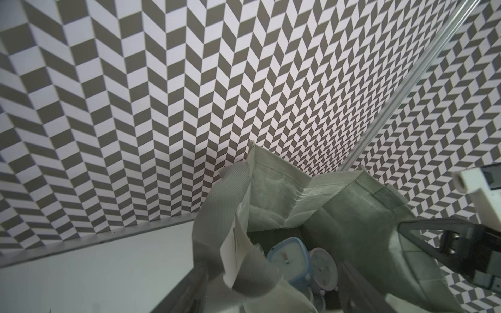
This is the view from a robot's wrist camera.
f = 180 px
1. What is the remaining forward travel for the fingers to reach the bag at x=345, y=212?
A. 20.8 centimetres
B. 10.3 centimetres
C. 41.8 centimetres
A
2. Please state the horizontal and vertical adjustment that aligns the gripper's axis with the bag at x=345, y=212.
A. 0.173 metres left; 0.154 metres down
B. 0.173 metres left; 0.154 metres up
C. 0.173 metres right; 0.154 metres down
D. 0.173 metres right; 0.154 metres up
C
